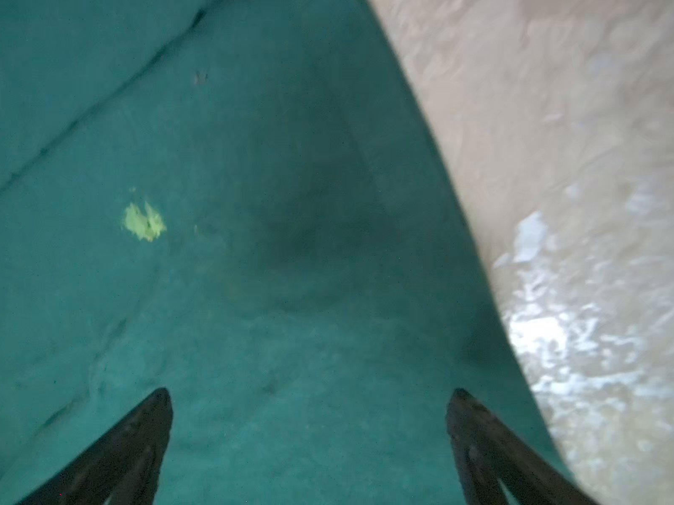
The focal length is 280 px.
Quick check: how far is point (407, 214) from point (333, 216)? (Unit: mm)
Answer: About 30 millimeters.
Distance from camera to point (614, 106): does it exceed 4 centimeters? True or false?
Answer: True.
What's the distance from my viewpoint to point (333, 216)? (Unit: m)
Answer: It's 0.124 meters away.
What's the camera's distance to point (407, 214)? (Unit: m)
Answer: Point (407, 214) sits about 0.116 meters away.
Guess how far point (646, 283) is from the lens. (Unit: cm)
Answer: Looks like 10.1 centimeters.
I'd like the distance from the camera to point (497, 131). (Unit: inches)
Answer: Maybe 4.1 inches.
